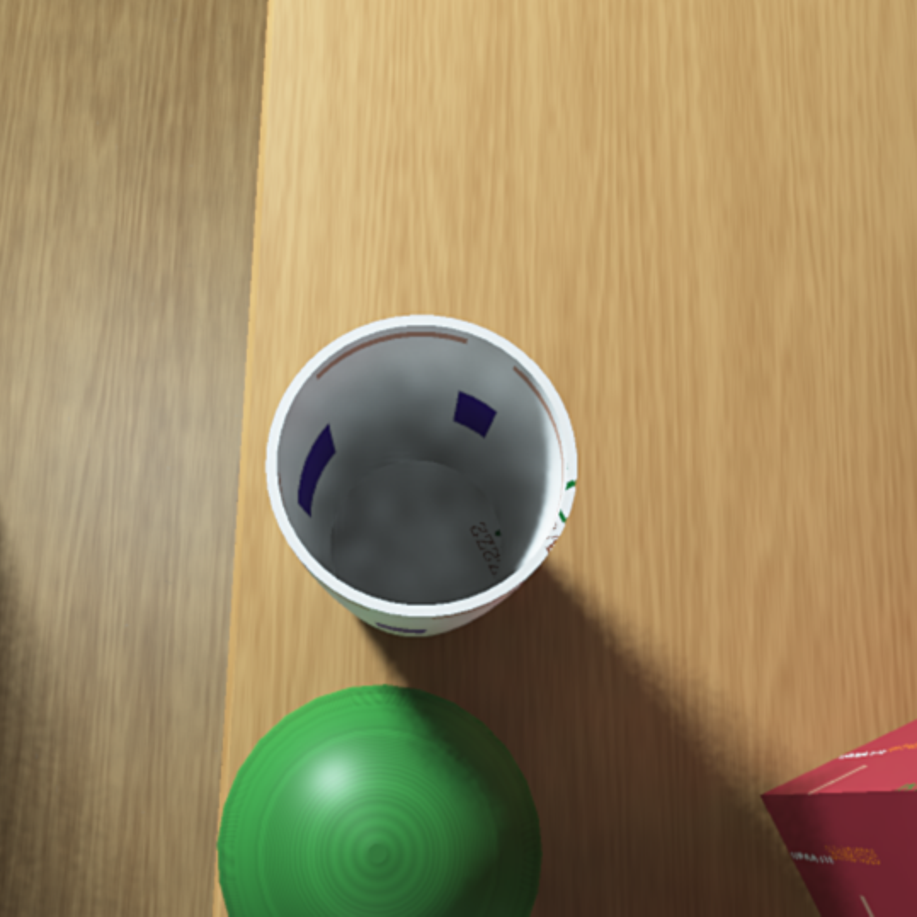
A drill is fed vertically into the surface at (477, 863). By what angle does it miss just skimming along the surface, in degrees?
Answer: 53°
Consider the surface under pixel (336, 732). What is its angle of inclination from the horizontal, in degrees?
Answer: 48°
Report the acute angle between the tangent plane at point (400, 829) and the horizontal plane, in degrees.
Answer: 10°
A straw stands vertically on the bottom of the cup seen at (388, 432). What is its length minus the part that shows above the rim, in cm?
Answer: 7.7 cm
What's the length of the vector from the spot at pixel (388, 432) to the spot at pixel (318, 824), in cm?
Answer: 9.4 cm
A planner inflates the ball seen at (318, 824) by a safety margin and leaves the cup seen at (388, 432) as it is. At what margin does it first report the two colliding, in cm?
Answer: 1.1 cm
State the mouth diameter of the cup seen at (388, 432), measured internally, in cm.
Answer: 5.3 cm
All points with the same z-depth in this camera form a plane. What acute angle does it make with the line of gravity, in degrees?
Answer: 75°
